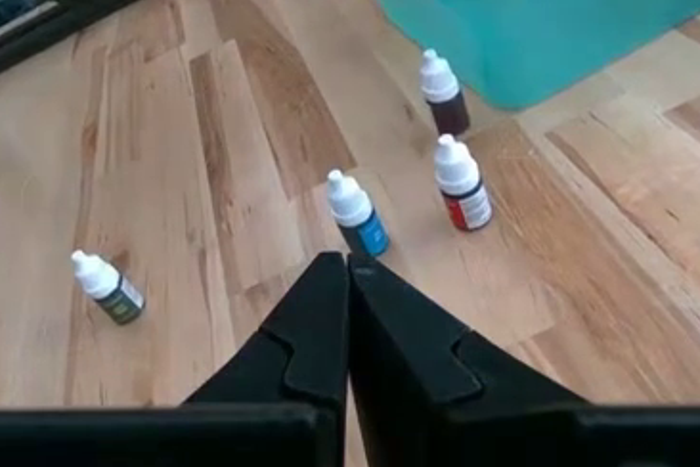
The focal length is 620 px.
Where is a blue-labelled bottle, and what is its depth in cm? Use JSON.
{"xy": [354, 215], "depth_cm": 27.4}
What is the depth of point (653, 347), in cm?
21.1
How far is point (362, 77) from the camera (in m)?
0.408
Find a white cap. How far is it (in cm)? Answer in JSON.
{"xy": [440, 85], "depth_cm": 31.1}
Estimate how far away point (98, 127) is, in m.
0.518
